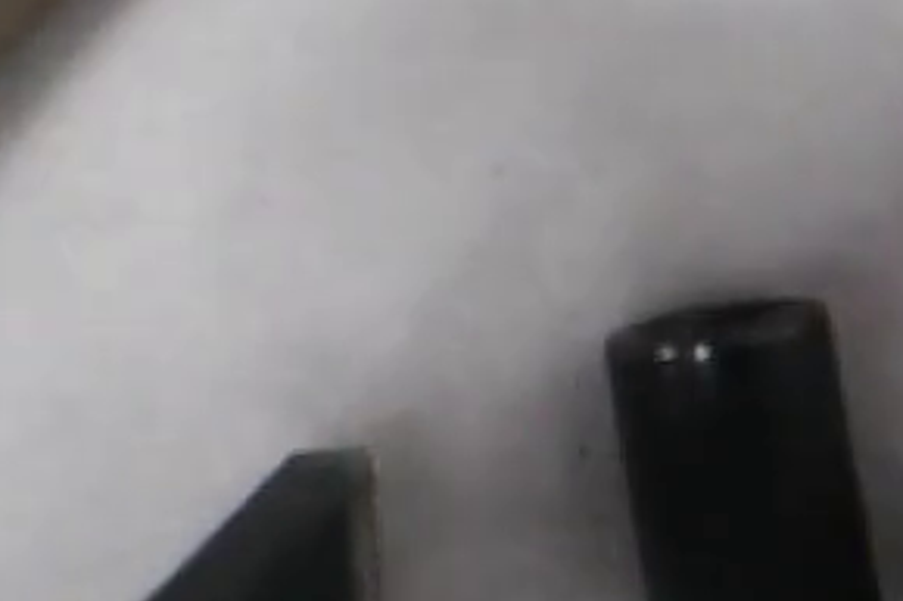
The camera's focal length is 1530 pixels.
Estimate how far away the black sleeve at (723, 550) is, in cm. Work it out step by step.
Actual span: about 1.8 cm
Edges: (639, 566), (865, 524)
Apparent span = sqrt((865 - 639)^2 + (566 - 524)^2) = 230 px
Depth = focal length * actual span / apparent span = 1530 * 1.8 / 230 = 12.0 cm
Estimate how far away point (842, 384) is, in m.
0.121
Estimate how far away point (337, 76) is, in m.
0.127
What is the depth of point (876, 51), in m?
0.130
